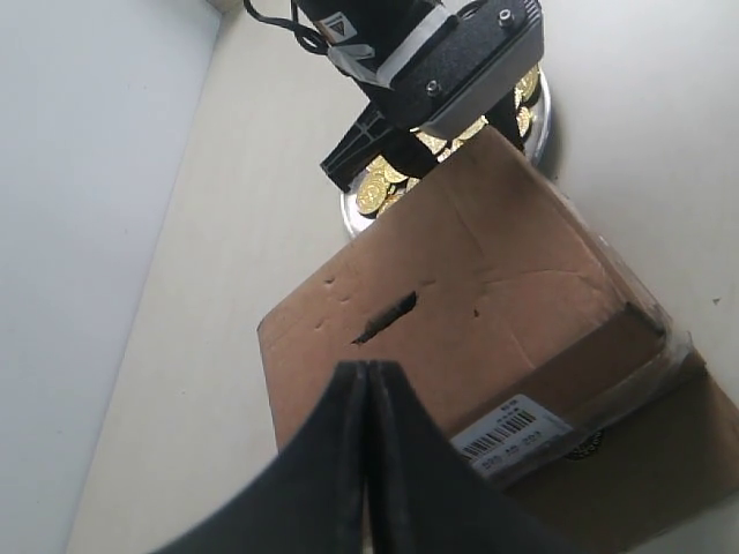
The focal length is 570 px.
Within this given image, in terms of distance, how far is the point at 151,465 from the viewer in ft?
1.832

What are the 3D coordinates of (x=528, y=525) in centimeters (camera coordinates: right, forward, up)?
(1.8, 6.4, -3.1)

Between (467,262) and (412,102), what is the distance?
8.1 cm

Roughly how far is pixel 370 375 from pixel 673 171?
0.995ft

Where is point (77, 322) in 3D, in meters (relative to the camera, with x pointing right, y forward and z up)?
(-0.331, 0.655, -0.082)

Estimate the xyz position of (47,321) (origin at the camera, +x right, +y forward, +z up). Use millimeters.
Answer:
(-351, 630, -77)

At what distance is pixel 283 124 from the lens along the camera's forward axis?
2.153ft

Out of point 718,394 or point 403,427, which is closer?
point 403,427

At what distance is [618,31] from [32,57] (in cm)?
62.8

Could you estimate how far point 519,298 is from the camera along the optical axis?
25.2cm

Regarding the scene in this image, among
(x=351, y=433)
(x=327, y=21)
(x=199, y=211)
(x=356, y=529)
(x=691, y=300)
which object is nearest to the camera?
(x=356, y=529)

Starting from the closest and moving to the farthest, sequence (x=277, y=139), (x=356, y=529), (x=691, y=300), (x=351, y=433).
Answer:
1. (x=356, y=529)
2. (x=351, y=433)
3. (x=691, y=300)
4. (x=277, y=139)

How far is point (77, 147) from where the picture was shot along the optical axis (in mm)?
691

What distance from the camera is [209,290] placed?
61.9 cm

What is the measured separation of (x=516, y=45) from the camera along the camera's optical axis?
23.7cm

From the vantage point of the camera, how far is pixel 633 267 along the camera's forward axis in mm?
332

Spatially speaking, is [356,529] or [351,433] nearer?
[356,529]

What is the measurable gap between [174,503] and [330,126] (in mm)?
389

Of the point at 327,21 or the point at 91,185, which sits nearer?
the point at 327,21

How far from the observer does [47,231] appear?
2.121ft

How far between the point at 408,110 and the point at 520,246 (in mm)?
81

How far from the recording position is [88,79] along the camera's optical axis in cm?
71.7

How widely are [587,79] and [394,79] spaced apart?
21.0 cm
